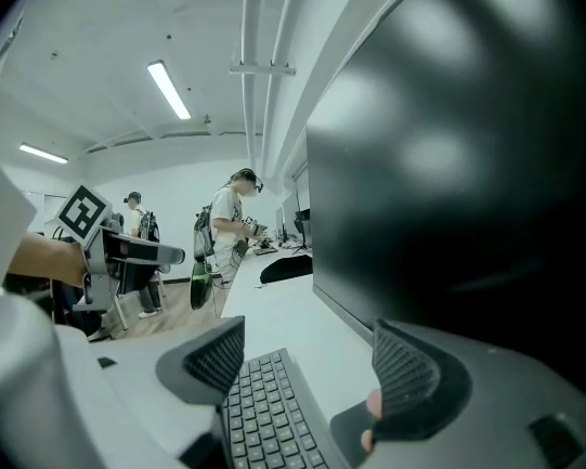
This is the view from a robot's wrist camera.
<question>closest to cam between the point at (365,205) and the point at (382,148)? Use a full sentence.</question>
<answer>Between the point at (365,205) and the point at (382,148), the lens is nearest to the point at (382,148).</answer>
<question>What is the Euclidean distance between the point at (297,259) and the point at (181,247)? Measure in cm. Roughly is fine. Use a full sentence.</question>
<answer>The real-world distance between the point at (297,259) and the point at (181,247) is approximately 340 cm.</answer>
<question>distance from camera to the point at (181,247)? Measure in cm. Roughly is fine. Use a full sentence.</question>
<answer>The point at (181,247) appears at a camera distance of 324 cm.</answer>
<question>Camera distance of the point at (415,312)? Measure in cm. Roughly is fine. Use a full sentence.</question>
<answer>As far as I can tell, the point at (415,312) is 10 cm from the camera.</answer>
<question>Need to know if the point at (237,268) is further from the camera than the point at (297,259).</question>
<answer>yes</answer>
<question>Check whether the distance from the camera to the point at (438,328) exceeds 4.2 cm.</question>
<answer>yes</answer>
